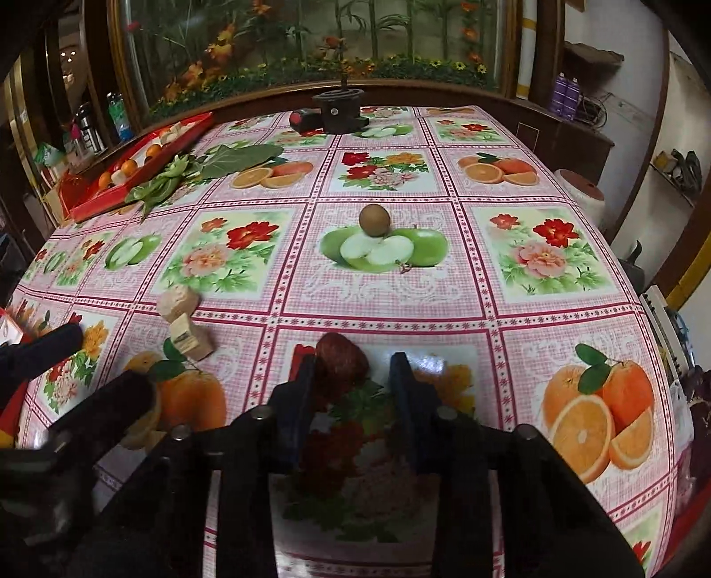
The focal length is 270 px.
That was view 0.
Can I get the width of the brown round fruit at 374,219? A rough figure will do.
20 millimetres
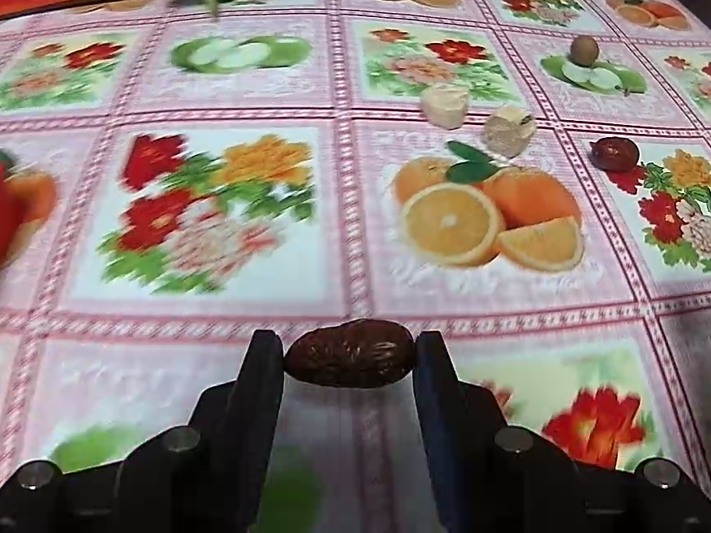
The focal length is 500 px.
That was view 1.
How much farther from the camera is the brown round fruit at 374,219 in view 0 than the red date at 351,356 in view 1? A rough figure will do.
57 millimetres
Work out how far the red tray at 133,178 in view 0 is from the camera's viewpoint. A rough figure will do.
244 millimetres
